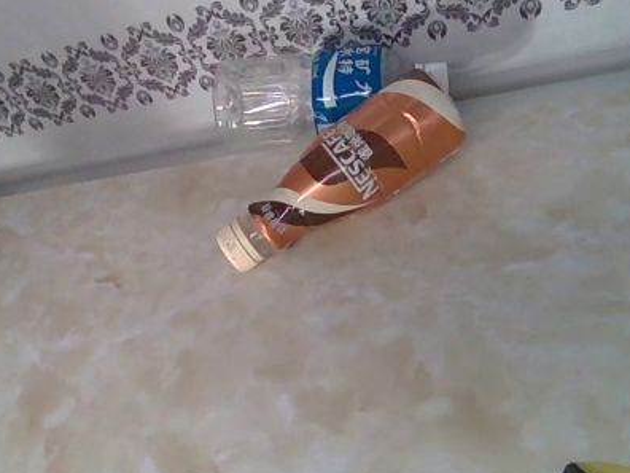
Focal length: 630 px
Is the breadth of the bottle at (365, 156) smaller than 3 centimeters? No.
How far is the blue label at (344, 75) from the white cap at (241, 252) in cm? 13.6 centimeters.
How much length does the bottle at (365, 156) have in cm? 16.3 centimeters.
